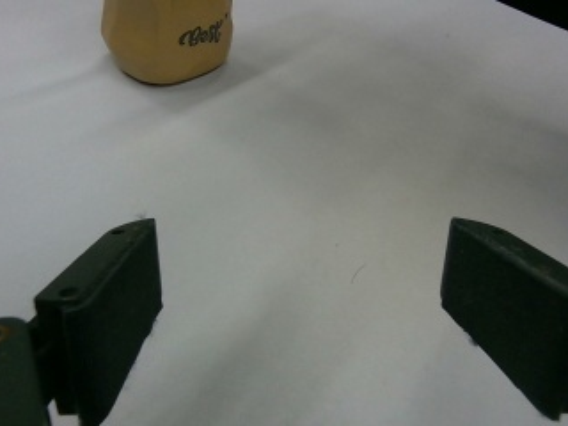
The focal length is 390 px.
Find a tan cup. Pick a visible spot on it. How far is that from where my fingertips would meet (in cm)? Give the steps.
Where the fingertips would meet: pixel (304, 238), depth ≈ 11.4 cm
Tan cup: pixel (165, 41), depth ≈ 22.5 cm
Forward = object depth - fingertip depth = 22.5 - 11.4 = 11.1 cm
Right of the fingertips ≈ -7.2 cm
Down from the fingertips ≈ -10.8 cm
Straight-line distance = √(forward² + right² + down²) = √(11.1² + (-7.2)² + (-10.8)²) = 17.1 cm
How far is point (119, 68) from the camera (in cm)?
25.7
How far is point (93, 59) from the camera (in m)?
0.258
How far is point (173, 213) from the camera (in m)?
0.188
